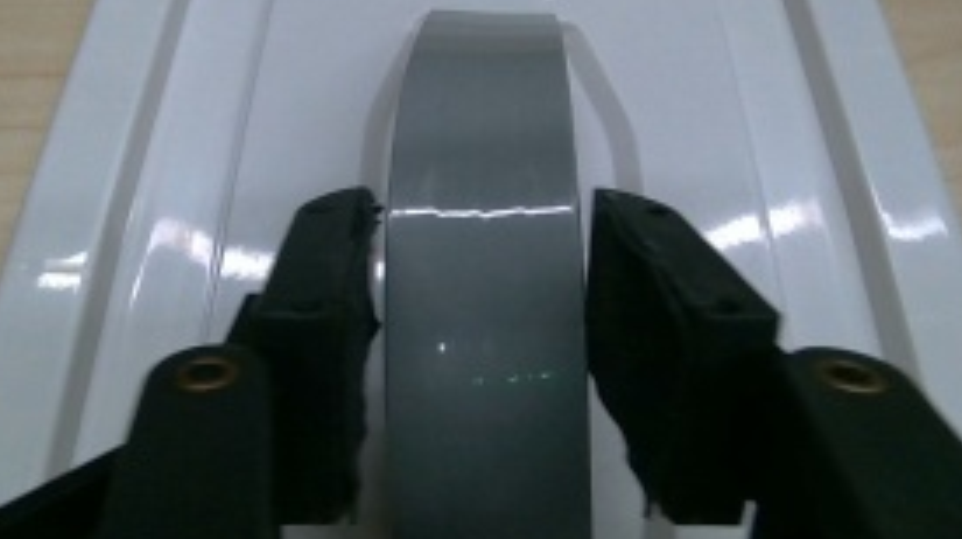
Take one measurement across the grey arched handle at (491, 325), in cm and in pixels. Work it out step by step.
Physical size ≈ 2.3 cm
Endpoints: (386, 328), (581, 323)
Apparent size = √((581 - 386)² + (328 - 323)²) = 195 px
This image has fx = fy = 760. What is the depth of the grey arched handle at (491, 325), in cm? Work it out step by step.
Depth = focal length × physical size / apparent size = 760 × 2.3 / 195 = 9.0 cm
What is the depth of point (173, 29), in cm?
16.7
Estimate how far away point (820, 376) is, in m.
0.07
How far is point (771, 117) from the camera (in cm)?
15.9
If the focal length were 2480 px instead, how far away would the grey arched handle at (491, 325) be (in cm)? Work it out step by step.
Depth = focal length × physical size / apparent size = 2480 × 2.3 / 195 = 29.3 cm
